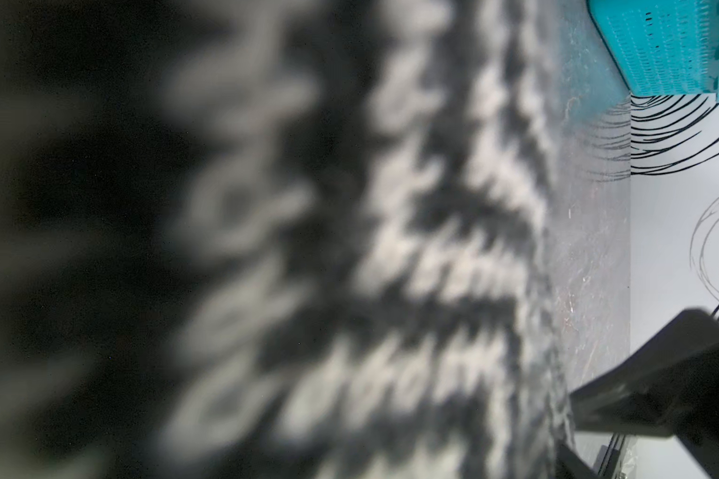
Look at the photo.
The Euclidean distance from the gripper fingertips to the teal basket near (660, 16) is 42.1 centimetres.
